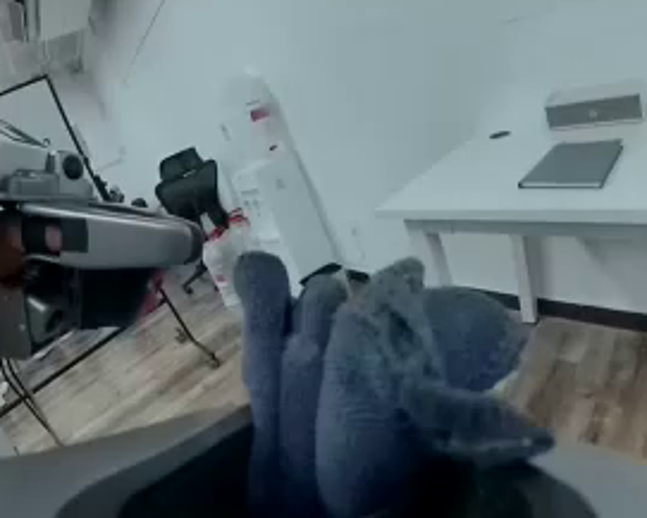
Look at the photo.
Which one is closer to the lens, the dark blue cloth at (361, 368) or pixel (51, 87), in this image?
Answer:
The dark blue cloth at (361, 368).
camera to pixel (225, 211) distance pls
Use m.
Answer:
2.44 m.
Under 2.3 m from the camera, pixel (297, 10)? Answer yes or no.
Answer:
Yes.
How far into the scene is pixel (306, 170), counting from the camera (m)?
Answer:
1.87 m.
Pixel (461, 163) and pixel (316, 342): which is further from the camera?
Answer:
Pixel (461, 163).
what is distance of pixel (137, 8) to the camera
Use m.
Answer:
2.29 m.
